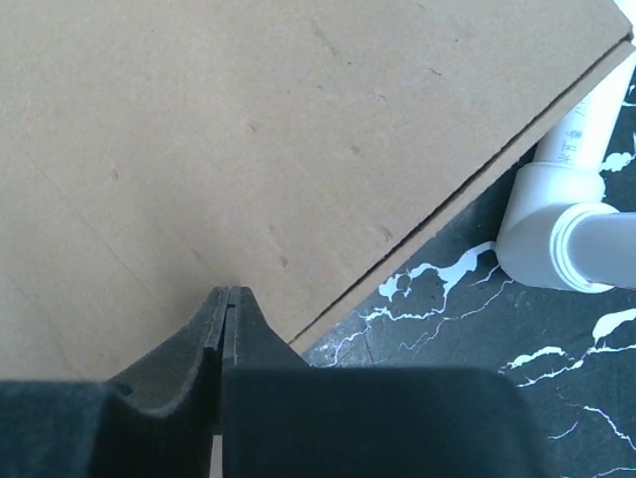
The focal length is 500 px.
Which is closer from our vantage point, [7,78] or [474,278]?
[7,78]

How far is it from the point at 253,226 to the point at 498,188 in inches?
5.29

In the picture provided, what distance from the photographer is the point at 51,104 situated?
14.4 cm

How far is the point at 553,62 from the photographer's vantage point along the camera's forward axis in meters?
0.175

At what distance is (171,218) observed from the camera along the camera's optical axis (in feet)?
0.495

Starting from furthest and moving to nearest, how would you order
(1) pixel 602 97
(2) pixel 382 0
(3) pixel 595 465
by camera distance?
(3) pixel 595 465, (1) pixel 602 97, (2) pixel 382 0

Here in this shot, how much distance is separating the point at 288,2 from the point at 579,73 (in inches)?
3.90

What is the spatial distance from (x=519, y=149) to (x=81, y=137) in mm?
142

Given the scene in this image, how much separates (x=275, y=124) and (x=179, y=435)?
0.120 m

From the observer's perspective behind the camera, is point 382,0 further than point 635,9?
No

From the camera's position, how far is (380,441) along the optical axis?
1.24 inches

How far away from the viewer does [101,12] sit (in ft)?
0.483

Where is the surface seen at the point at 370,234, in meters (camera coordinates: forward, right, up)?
(0.164, 0.016, 0.001)

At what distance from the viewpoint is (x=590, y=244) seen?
0.180 meters

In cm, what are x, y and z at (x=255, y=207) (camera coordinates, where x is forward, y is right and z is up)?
(15.6, -2.0, 1.0)

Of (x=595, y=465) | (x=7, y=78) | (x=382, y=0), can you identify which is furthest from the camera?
(x=595, y=465)

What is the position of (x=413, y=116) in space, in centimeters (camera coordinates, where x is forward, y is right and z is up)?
(16.7, 3.0, 4.0)

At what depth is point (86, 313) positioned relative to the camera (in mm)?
145

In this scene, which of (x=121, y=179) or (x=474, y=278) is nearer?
(x=121, y=179)

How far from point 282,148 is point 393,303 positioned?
0.339 feet

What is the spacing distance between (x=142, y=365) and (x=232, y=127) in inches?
3.66

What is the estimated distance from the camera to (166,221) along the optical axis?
0.494ft

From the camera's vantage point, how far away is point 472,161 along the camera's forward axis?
17.1 centimetres
